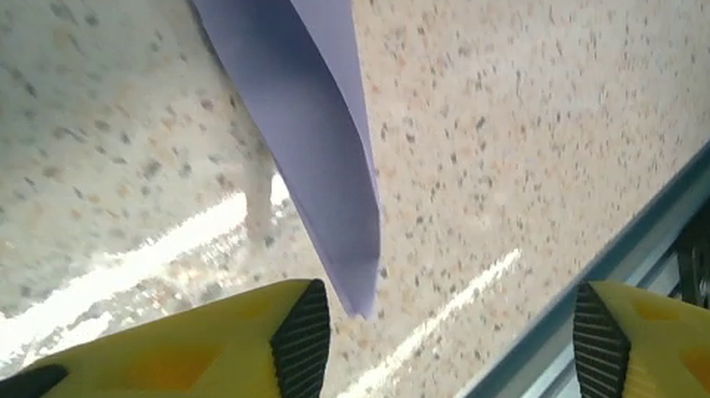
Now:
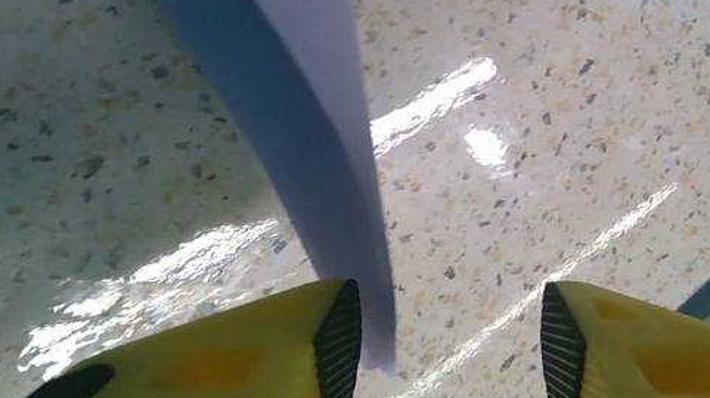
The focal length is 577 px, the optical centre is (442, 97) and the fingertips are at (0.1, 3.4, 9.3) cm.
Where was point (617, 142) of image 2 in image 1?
[499, 180]
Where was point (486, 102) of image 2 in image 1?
[414, 143]
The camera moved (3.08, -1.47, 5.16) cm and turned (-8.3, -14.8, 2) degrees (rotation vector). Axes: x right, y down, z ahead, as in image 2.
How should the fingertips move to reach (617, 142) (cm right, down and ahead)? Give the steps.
Match in image 1: (499, 180)
Lens distortion: small
With the camera's turn undone = (499, 180) rotated by (8.3, 14.8, -2) degrees = (657, 93)
Disparity in y = 93 - 142 = -49 px
Pixels from centre = 93 - 97 = -4 px
Depth = (focal length * move down - pixels from centre * move ahead) / disparity = (577 * (-1.47) - (-4) * 5.16) / (-49) = (-848.19 - (-20.64)) / (-49) = -827.55 / (-49) = 16.9 cm
Right of the camera = (x - centre x) * depth / focal length = (617 - 442) * 16.9 / 577 = 5.1 cm
Down from the camera = (y - centre y) * depth / focal length = (142 - 97) * 16.9 / 577 = 1.3 cm
From the fingertips = (right, down, depth) - fingertips = (5.1, 1.3, 16.9) - (0.1, 3.4, 9.3) = (5.0, -2.1, 7.6) cm
Would closing now pinch that exact spot? no
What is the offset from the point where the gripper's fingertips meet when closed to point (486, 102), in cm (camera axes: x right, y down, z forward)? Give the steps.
Match in image 1: (414, 143)
Lens distortion: small
With the camera's turn undone = (414, 143) rotated by (8.3, 14.8, -2) degrees = (565, 57)
Disparity in x = 565 - 486 = 79 px
Pixels from centre = 565 - 442 = 123 px
Depth = (focal length * move right - pixels from centre * move ahead) / disparity = (577 * 3.08 - 123 * 5.16) / 79 = (1777.16 - 634.68) / 79 = 1142.48 / 79 = 14.5 cm
Right of the camera = (x - centre x) * depth / focal length = (486 - 442) * 14.5 / 577 = 1.1 cm
Down from the camera = (y - centre y) * depth / focal length = (102 - 97) * 14.5 / 577 = 0.1 cm
From the fingertips = (right, down, depth) - fingertips = (1.1, 0.1, 14.5) - (0.1, 3.4, 9.3) = (1.0, -3.3, 5.2) cm
Would closing now pinch that exact spot? no
